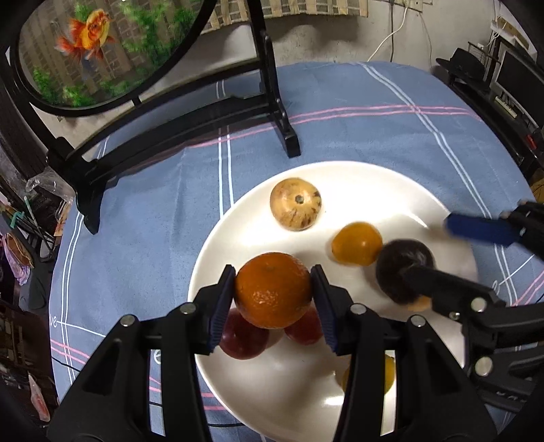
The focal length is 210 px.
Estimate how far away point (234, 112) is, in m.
0.26
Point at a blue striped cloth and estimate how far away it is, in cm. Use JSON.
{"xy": [374, 112], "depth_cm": 25.4}
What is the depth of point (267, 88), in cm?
23.2
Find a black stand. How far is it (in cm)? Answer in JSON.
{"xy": [275, 102], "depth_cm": 23.3}
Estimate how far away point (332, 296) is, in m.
0.09
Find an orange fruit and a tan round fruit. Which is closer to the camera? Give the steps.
Orange fruit: pixel (357, 243), depth ≈ 14.8 cm
Tan round fruit: pixel (295, 209), depth ≈ 17.2 cm
Compare the depths: 14.8 < 17.2
Answer: orange fruit
